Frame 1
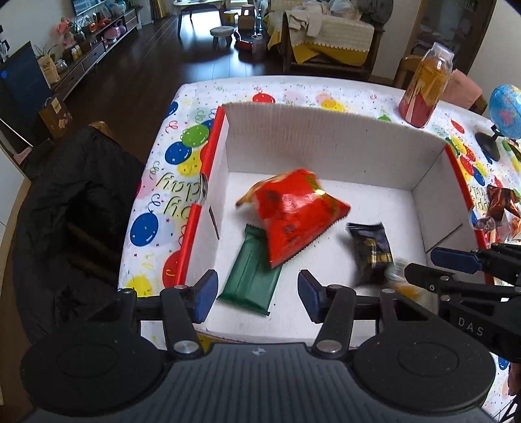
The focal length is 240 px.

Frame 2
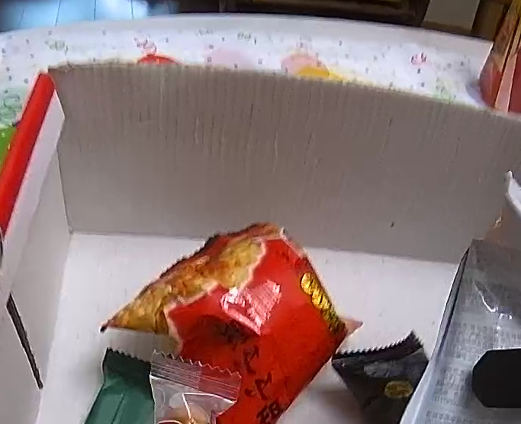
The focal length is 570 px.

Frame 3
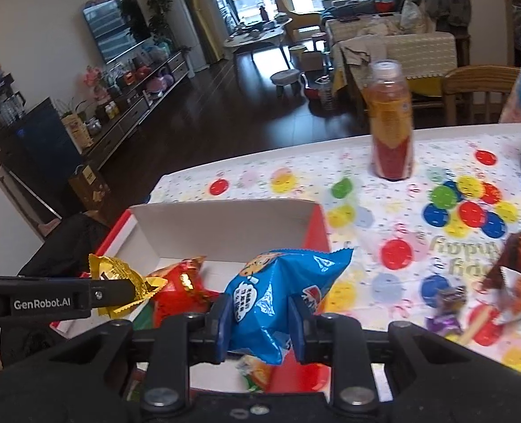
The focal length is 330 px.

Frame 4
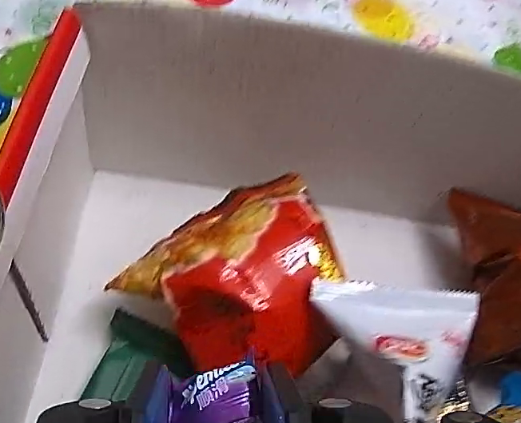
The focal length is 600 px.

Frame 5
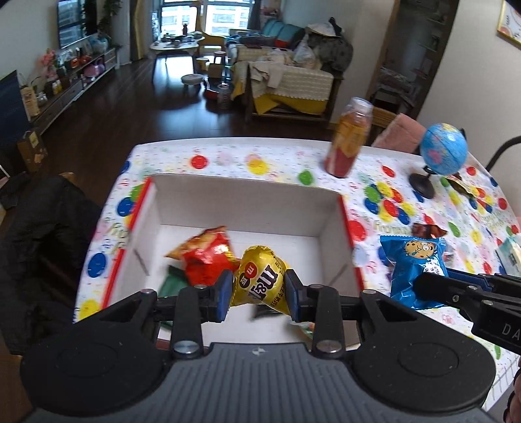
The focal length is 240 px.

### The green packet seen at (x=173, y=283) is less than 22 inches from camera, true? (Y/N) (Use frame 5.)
Y

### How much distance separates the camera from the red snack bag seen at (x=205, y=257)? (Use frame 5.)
11.6 inches

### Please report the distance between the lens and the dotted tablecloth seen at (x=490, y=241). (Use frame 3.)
14.1 inches

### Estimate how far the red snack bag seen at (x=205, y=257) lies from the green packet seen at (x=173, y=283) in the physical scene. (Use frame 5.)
2.7 inches

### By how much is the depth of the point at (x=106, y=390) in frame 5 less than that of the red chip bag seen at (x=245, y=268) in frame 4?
7.0 inches

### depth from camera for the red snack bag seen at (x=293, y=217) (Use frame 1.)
8.9 inches

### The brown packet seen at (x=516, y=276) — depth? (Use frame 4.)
9.8 inches

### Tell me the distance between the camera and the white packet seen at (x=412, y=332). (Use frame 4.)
8.0 inches

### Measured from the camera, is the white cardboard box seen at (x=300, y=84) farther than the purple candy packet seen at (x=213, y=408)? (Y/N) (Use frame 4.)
Y

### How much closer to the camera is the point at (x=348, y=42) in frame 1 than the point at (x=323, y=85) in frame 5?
13.2 inches

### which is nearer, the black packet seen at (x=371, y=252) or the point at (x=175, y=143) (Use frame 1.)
the black packet seen at (x=371, y=252)

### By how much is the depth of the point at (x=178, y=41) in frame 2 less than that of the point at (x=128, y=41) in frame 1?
77.8 inches

